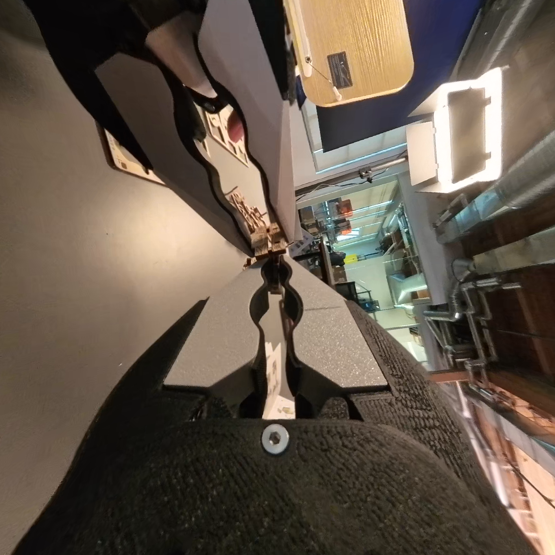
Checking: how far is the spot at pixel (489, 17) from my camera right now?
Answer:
124.8 cm
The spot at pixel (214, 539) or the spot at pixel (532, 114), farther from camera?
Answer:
the spot at pixel (532, 114)
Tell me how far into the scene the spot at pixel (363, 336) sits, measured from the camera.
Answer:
7.9 cm
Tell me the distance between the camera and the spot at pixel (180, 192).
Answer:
11.3 cm
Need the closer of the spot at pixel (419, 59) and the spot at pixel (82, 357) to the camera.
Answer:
the spot at pixel (82, 357)
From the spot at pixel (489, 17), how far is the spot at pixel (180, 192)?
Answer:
212.5 cm
